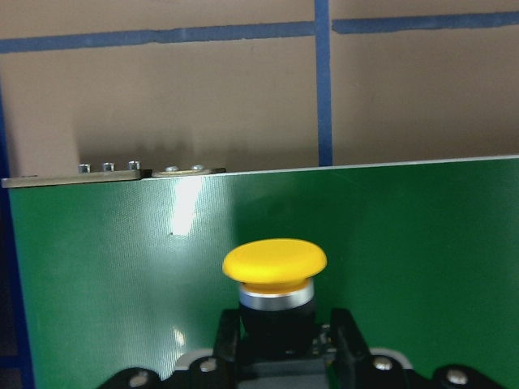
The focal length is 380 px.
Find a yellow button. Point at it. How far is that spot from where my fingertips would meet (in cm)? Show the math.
Where the fingertips would meet: pixel (290, 330), depth ~ 16.0 cm
Yellow button: pixel (269, 263), depth ~ 13.5 cm
Forward = object depth - fingertip depth = 13.5 - 16.0 = -2.5 cm
Right of the fingertips ~ -1.0 cm
Down from the fingertips ~ -3.3 cm
Total distance = sqrt(forward**2 + right**2 + down**2) = sqrt((-2.5)**2 + (-1.0)**2 + (-3.3)**2) = 4.3 cm
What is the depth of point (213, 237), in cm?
21.2
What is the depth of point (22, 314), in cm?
29.3
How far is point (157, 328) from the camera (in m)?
0.218
